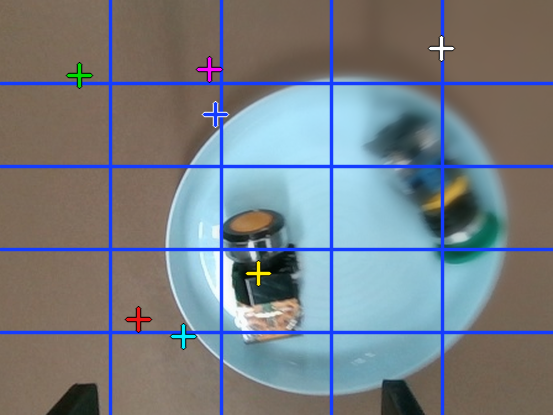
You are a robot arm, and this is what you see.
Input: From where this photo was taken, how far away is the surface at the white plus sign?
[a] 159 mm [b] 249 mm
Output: b
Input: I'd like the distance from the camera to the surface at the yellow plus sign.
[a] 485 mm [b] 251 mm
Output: b
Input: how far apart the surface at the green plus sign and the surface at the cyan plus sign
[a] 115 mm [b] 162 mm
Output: b
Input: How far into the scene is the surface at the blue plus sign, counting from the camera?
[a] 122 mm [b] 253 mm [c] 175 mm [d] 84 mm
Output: b
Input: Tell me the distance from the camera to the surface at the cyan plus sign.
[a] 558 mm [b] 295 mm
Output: b
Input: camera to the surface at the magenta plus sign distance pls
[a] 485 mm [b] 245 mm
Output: b
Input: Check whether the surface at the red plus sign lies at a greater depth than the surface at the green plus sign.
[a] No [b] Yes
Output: b
